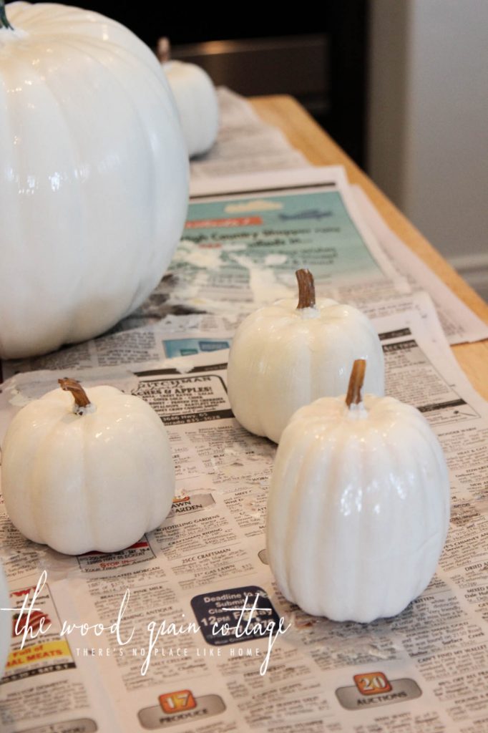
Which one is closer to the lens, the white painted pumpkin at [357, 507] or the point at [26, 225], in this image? Comparing the white painted pumpkin at [357, 507] with the point at [26, 225], the nearer to the camera is the white painted pumpkin at [357, 507].
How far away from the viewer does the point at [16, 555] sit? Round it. The point at [16, 555] sits 71cm from the camera.
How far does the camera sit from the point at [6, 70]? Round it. The distance between the lens and the point at [6, 70] is 81cm.
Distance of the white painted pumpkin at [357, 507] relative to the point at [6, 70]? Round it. The segment joining the point at [6, 70] and the white painted pumpkin at [357, 507] has a length of 34cm.
